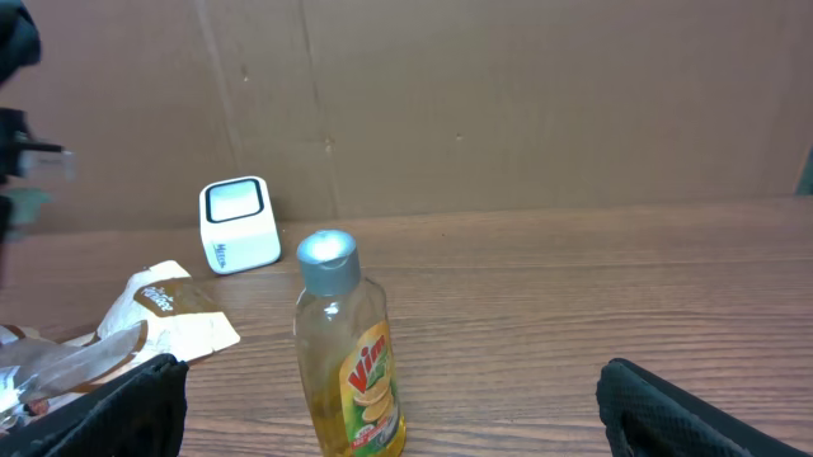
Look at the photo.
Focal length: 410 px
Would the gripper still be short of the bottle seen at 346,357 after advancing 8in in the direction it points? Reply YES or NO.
NO
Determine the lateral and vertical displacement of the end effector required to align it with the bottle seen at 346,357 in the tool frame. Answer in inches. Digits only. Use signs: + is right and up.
[-1.3, -3.5]
